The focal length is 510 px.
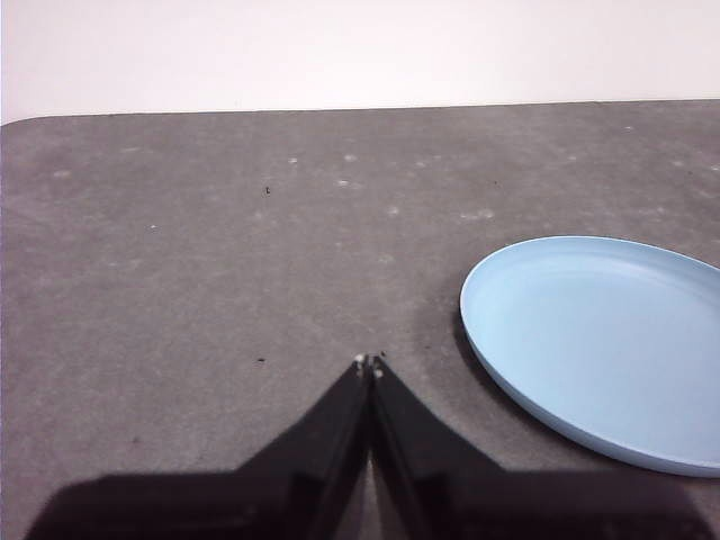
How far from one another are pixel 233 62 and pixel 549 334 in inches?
23.06

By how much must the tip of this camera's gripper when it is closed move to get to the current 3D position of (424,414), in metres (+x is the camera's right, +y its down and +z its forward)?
(0.011, 0.001, -0.034)

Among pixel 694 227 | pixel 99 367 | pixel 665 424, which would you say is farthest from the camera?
pixel 694 227

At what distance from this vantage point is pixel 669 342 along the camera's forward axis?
0.319 m

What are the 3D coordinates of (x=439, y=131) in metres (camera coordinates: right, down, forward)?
(0.095, -0.187, 0.684)

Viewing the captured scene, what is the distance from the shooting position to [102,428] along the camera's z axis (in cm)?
26.0

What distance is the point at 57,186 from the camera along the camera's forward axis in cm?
50.8

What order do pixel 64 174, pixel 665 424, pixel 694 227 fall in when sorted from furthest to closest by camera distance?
pixel 64 174 → pixel 694 227 → pixel 665 424

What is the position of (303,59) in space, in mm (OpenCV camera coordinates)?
(-92, -297, 718)

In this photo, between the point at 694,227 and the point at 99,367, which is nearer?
the point at 99,367

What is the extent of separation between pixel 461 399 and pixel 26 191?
0.462 metres

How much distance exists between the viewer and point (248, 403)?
27.6 centimetres

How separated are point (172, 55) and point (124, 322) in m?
0.494

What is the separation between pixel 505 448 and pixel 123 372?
21.4 centimetres

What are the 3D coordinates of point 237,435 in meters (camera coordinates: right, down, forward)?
(-0.066, 0.083, 0.258)

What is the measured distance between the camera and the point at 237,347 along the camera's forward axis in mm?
314

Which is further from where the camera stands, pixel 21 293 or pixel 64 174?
pixel 64 174

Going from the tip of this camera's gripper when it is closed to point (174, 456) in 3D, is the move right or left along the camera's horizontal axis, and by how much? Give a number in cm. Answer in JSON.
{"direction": "left", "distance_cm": 9.3}

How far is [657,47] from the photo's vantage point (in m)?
0.793

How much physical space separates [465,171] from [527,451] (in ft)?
1.218

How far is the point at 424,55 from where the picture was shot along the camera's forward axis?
743mm

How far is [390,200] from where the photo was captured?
499mm

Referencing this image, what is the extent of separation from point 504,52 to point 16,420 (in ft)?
2.439

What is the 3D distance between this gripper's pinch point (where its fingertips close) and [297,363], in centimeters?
17.7

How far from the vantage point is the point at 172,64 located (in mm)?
695

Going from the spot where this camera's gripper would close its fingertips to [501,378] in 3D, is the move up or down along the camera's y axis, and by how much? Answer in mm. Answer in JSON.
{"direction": "down", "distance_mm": 30}
